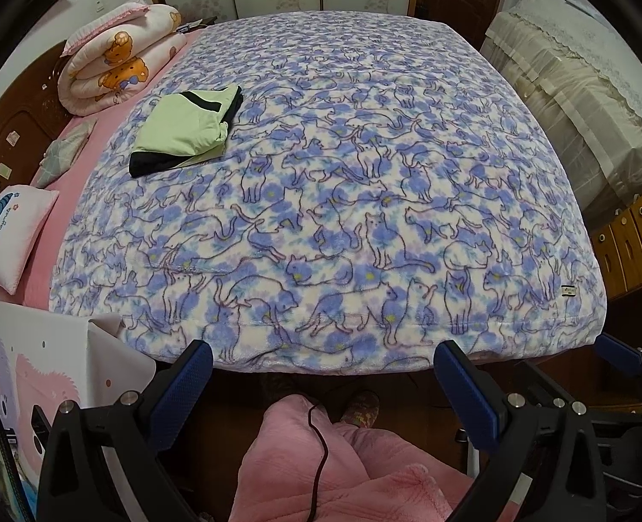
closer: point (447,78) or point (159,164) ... point (159,164)
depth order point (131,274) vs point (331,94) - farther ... point (331,94)
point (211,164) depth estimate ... 51.8 cm
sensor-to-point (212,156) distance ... 52.4 cm
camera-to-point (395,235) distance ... 43.9 cm
